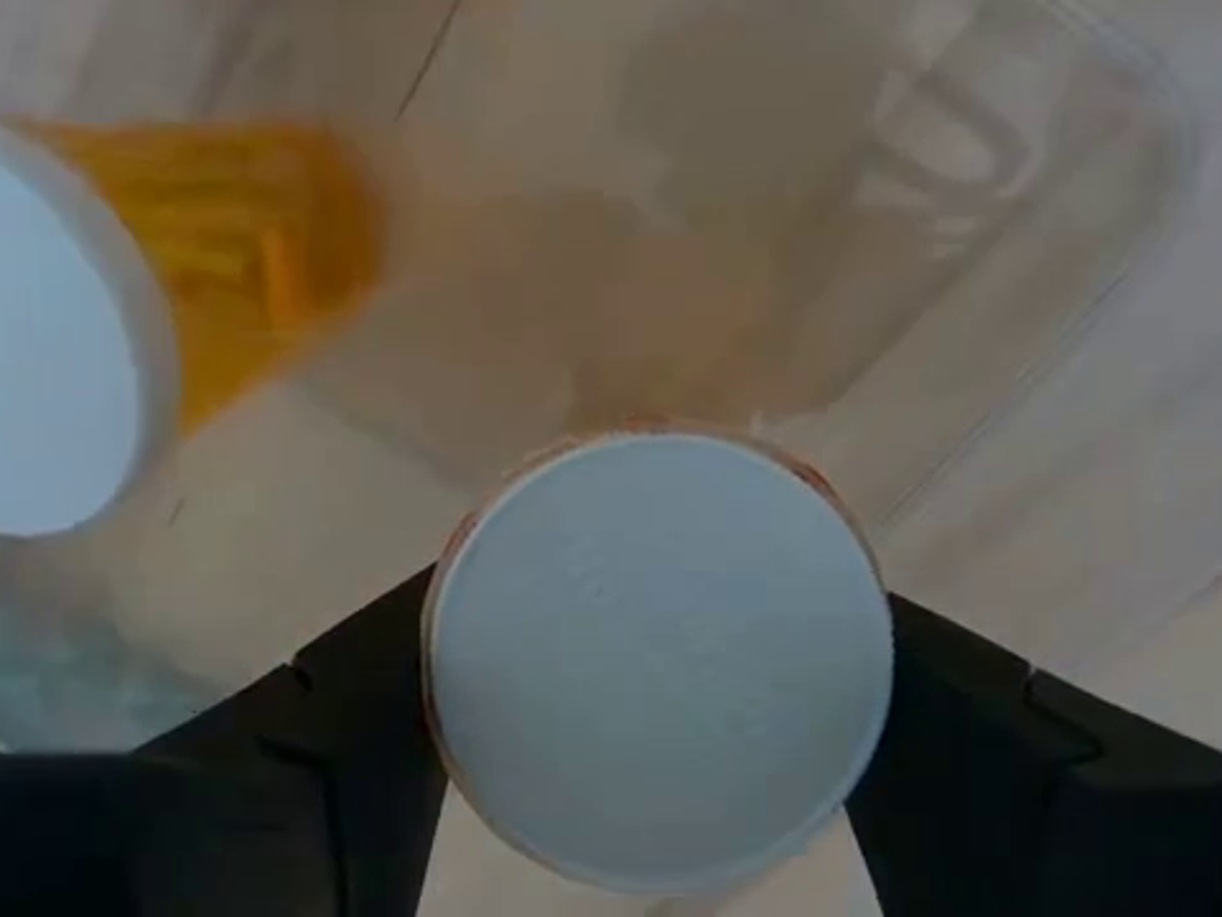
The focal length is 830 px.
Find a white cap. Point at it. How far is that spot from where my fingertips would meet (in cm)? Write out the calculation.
Where the fingertips would meet: at (645, 611), depth: about 11.0 cm
White cap: at (658, 655), depth: about 7.8 cm
Ahead = object depth - fingertip depth = 7.8 - 11.0 = -3.2 cm
Right of the fingertips: about -0.2 cm
Down from the fingertips: about -0.1 cm
Total distance = sqrt(ahead^2 + right^2 + down^2) = sqrt((-3.2)^2 + (-0.2)^2 + (-0.1)^2) = 3.2 cm
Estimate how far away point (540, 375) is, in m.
0.148
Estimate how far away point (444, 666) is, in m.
0.078
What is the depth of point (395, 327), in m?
0.149
